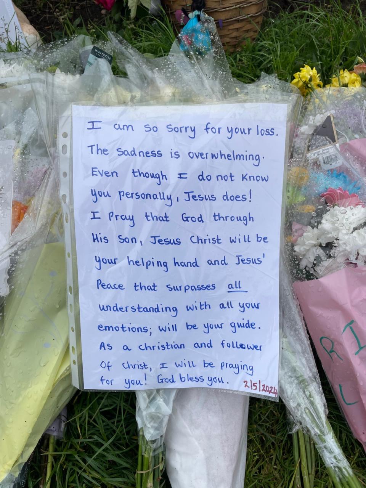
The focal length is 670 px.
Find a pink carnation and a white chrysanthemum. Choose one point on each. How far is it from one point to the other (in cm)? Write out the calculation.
Pink carnation: at (341, 198), depth ≈ 74.0 cm
White chrysanthemum: at (308, 247), depth ≈ 73.6 cm
Difference across the image ≈ 6.6 cm
Depth difference = 74.0 - 73.6 = 0.4 cm
Total distance = sqrt(difference across the image^2 + depth difference^2) = sqrt(6.6^2 + 0.4^2) = 6.6 cm
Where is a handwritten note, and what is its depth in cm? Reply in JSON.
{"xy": [179, 245], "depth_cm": 71.2}
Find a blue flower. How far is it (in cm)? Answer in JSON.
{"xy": [332, 182], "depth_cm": 76.0}
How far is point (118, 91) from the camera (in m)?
0.736
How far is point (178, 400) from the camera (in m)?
0.747
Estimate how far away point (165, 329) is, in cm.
72.3
